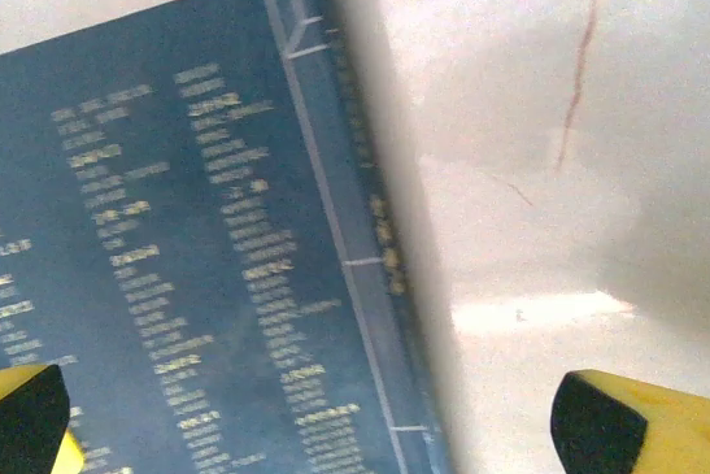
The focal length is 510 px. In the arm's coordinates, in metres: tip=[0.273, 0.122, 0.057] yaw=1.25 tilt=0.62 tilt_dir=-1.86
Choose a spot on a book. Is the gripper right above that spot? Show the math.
Book: pixel (149, 261)
Going straight down, the gripper lands at: (394, 298)
Gap right in the image ≈ -0.047 m
Gap up in the image ≈ 0.009 m
Image right, in the arm's axes = (cos(yaw), sin(yaw)) = (cos(1.25), sin(1.25)) = (0.315, 0.949)
Image up, in the arm's axes = (-sin(yaw), cos(yaw)) = (-0.949, 0.315)
Move = gap right × image right + gap up × image up = -0.047 × (0.315, 0.949) + 0.009 × (-0.949, 0.315) = (-0.023, -0.042) m
Target = tip + move = (0.273, 0.122) + (-0.023, -0.042) = (0.250, 0.080) m
Distance to move = √((-0.023)² + (-0.042)²) = 0.048 m
Lined up (within 0.02 m)? 0.048 ≥ 0.02, so no
